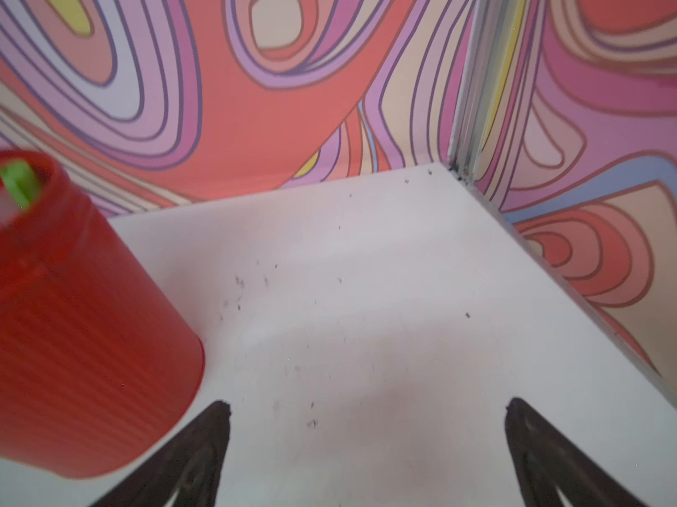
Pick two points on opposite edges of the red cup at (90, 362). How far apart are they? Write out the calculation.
Actual size ≈ 15.9 cm
Edge pixels: (90, 201), (90, 476)
Apparent size = 476 − 201 = 275 px
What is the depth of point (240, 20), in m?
0.318
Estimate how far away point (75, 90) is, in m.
0.315
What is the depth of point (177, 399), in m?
0.196
